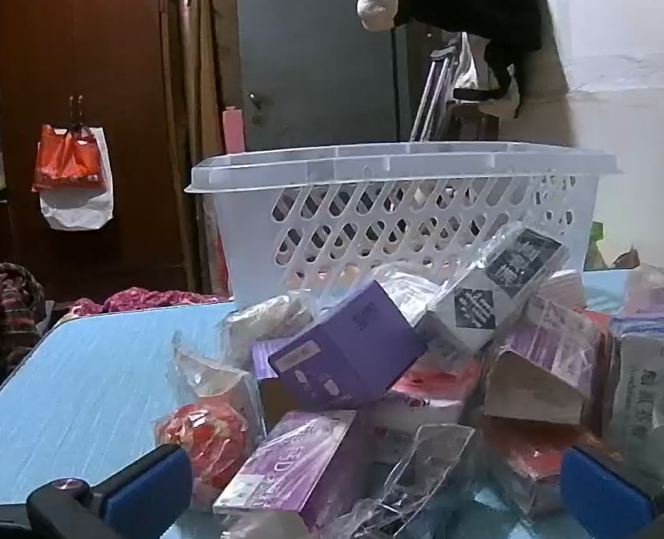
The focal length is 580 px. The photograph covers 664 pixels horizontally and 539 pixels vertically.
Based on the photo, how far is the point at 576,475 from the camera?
0.116 metres

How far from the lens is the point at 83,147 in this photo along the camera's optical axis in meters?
2.245

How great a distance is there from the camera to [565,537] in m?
0.192

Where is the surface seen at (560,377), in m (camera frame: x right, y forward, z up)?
(0.091, 0.213, -0.042)

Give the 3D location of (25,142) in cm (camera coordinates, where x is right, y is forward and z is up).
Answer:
(-134.9, 224.4, 57.8)

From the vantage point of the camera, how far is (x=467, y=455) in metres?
0.205

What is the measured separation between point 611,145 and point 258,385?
1.156 meters

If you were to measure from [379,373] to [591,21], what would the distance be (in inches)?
48.75

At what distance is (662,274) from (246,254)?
9.67 inches

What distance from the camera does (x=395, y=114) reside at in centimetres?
284.5

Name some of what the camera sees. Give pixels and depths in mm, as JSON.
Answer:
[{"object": "light blue textured table", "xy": [80, 380], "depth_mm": 365}, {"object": "white lattice-walled plastic basket", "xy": [405, 210], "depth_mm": 343}]

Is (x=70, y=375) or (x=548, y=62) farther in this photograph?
(x=548, y=62)

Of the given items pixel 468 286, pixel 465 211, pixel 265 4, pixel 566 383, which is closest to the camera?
pixel 566 383

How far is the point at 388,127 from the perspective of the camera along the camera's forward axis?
2852 millimetres

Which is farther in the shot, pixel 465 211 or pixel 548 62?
pixel 548 62

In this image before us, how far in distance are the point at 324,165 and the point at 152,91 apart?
2234mm

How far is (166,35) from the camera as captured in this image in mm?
2293

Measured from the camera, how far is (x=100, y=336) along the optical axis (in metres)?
0.448
